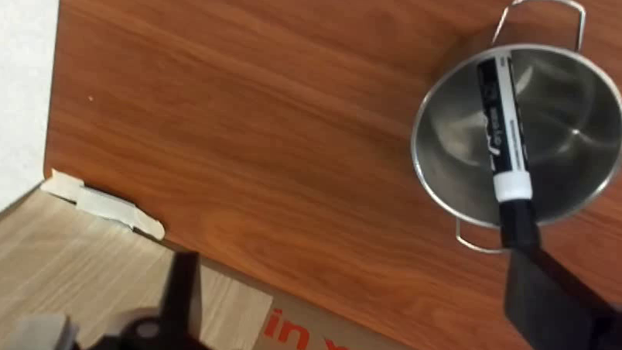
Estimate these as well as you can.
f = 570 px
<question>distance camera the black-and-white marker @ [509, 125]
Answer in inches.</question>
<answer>12 in.</answer>
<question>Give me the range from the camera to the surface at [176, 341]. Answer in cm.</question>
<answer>11 cm.</answer>
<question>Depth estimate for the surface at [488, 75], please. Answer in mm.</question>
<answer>319 mm.</answer>
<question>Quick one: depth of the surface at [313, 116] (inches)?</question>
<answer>15 in.</answer>
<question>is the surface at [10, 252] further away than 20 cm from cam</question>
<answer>Yep.</answer>
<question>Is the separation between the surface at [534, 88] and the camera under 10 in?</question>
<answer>Nope.</answer>
